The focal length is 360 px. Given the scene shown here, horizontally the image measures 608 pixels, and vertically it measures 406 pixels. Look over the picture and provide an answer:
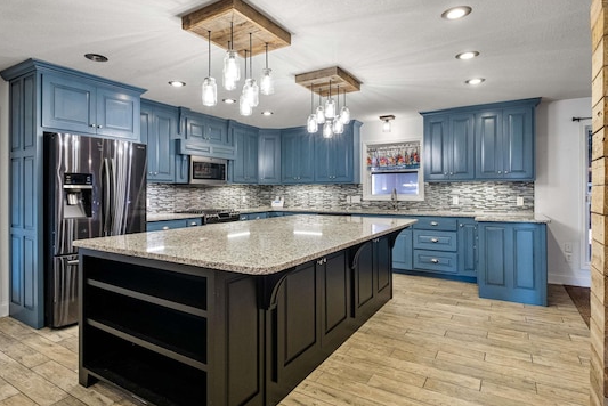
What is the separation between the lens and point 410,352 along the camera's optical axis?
9.02 feet

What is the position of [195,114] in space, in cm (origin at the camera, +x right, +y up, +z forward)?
(-155, 126, 506)

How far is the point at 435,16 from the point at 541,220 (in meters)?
2.61

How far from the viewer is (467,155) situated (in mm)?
5000

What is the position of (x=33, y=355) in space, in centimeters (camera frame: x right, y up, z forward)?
(-199, -112, 260)

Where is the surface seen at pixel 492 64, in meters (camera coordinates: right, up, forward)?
(1.68, 1.24, 3.30)

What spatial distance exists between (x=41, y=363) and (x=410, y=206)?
16.2ft

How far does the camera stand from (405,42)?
277 centimetres

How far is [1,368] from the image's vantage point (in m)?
2.38

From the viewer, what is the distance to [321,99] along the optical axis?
4.32 metres

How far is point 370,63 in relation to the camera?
3215 mm

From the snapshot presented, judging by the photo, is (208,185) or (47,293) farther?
(208,185)

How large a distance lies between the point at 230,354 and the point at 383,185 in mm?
4755

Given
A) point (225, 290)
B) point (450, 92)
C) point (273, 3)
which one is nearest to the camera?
point (225, 290)

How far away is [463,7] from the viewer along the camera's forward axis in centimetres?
225

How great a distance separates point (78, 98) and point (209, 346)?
9.70ft

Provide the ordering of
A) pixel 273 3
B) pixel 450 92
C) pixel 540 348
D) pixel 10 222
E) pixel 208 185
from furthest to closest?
pixel 208 185, pixel 450 92, pixel 10 222, pixel 540 348, pixel 273 3

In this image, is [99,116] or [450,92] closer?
[99,116]

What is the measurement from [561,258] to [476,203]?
3.92ft

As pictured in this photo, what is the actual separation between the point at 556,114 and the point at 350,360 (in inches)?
168

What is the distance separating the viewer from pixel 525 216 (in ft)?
15.3

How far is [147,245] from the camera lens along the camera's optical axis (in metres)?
1.98
